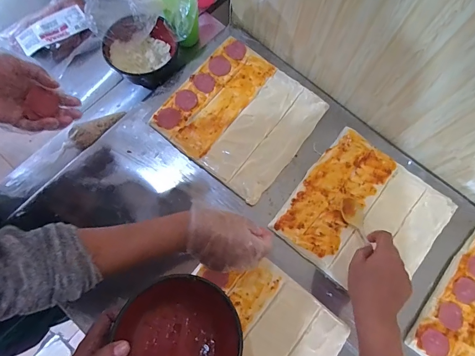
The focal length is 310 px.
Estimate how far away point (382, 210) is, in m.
0.545
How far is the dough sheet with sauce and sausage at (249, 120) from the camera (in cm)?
59.7
